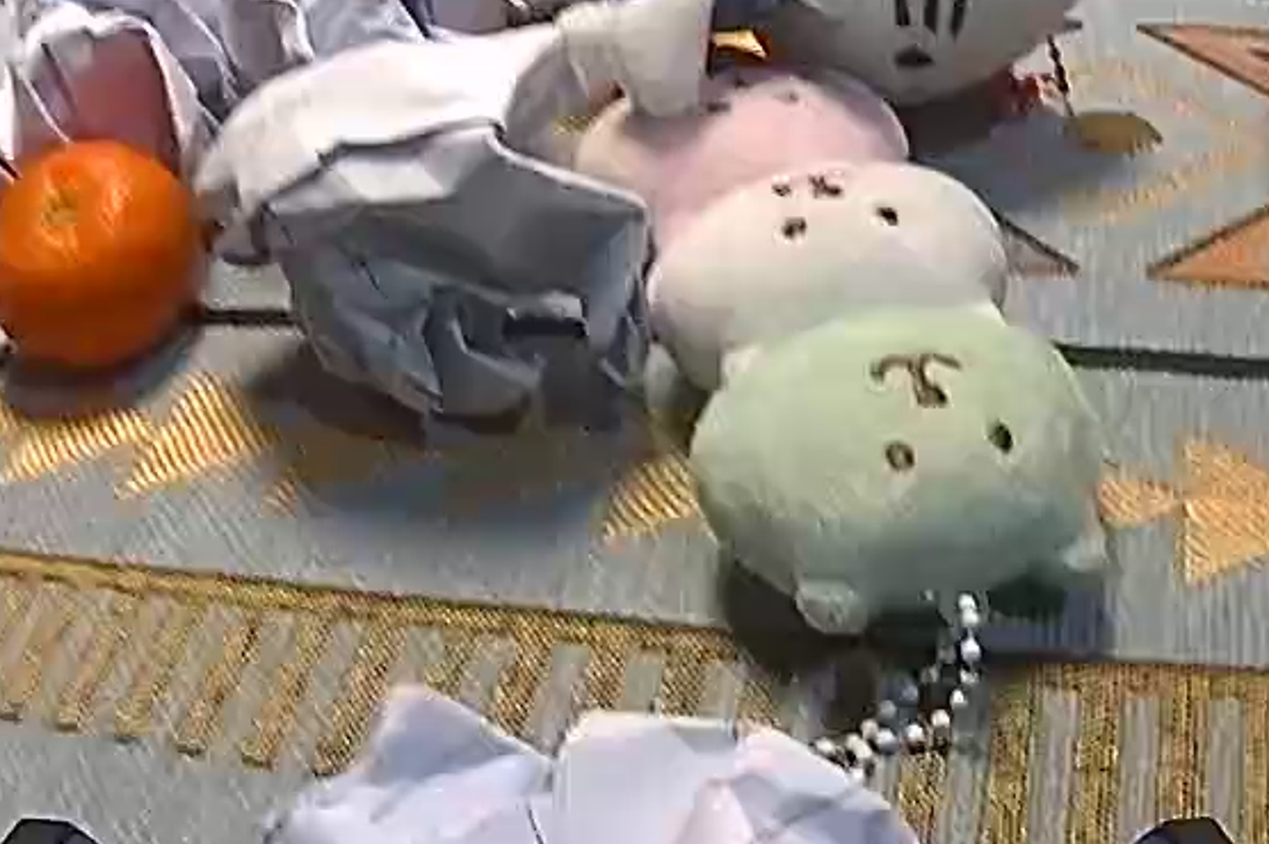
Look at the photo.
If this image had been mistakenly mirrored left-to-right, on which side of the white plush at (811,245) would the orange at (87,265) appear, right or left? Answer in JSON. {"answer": "right"}
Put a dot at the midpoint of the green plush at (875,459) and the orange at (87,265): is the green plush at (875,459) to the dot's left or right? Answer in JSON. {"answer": "right"}
